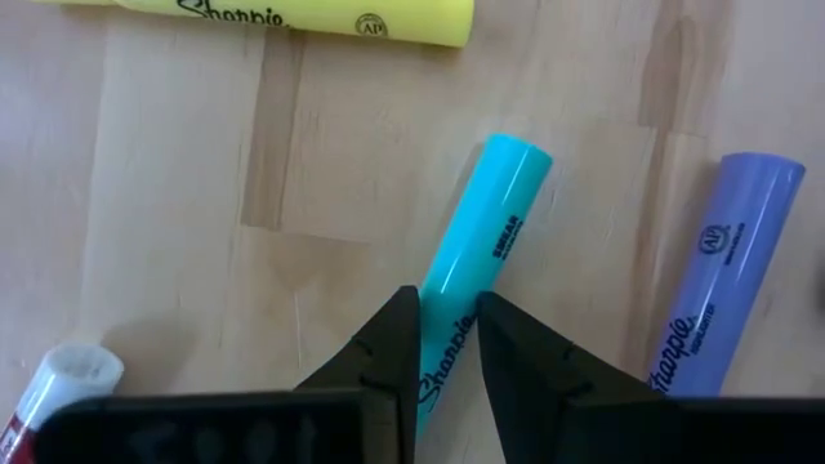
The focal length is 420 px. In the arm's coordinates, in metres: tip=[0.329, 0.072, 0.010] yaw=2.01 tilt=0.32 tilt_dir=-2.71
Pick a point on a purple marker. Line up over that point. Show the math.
Purple marker: at (716, 284)
Going straight down, the gripper lands at: (454, 308)
Error right in the image ≈ 0.062 m
Error up in the image ≈ 0.007 m
Image right, in the arm's axes = (cos(yaw), sin(yaw)) = (cos(2.01), sin(2.01)) = (-0.425, 0.905)
Image up, in the arm's axes = (-sin(yaw), cos(yaw)) = (-0.905, -0.425)
Move = error right × image right + error up × image up = 0.062 × (-0.425, 0.905) + 0.007 × (-0.905, -0.425) = (-0.033, 0.053) m
Target = tip + move = (0.329, 0.072) + (-0.033, 0.053) = (0.296, 0.125) m
Distance to move = √((-0.033)² + 0.053²) = 0.062 m
Lined up before moving (within 0.02 m)? 0.062 ≥ 0.02, so no
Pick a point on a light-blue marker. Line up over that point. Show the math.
Light-blue marker: at (500, 205)
Going straight down, the gripper lands at: (454, 308)
Error right in the image ≈ 0.009 m
Error up in the image ≈ 0.026 m
Image right, in the arm's axes = (cos(yaw), sin(yaw)) = (cos(2.01), sin(2.01)) = (-0.425, 0.905)
Image up, in the arm's axes = (-sin(yaw), cos(yaw)) = (-0.905, -0.425)
Move = error right × image right + error up × image up = 0.009 × (-0.425, 0.905) + 0.026 × (-0.905, -0.425) = (-0.027, -0.003) m
Target = tip + move = (0.329, 0.072) + (-0.027, -0.003) = (0.302, 0.069) m
Distance to move = √((-0.027)² + (-0.003)²) = 0.027 m
Lined up before moving (within 0.02 m)? 0.027 ≥ 0.02, so no
